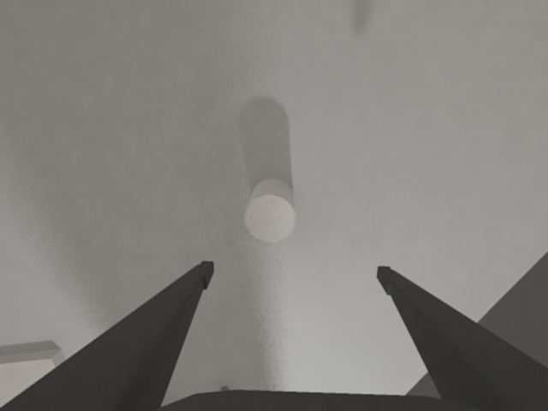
<question>Distance of the tray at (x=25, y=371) from the gripper fingertips in cm? Just the number.</question>
<answer>32.7</answer>
<question>What's the hand-relative offset to the cylinder in cm? Just the number. Count right and down and forward as positive.</question>
<answer>-1.4, -1.5, +5.6</answer>
<question>Determine the lateral and vertical displacement of the end effector required to align it with the surface at (x=41, y=149) in the end effector's frame. [cm] Just the number. Use signs: + is right and down.</question>
<answer>-20.5, -5.0</answer>
<question>wrist view, fingers at the surface at (x=443, y=132), up or down?</question>
<answer>up</answer>
<question>how far ahead along the gripper direction is the surface at (x=41, y=149)
[cm] Just the number.</question>
<answer>11.3</answer>
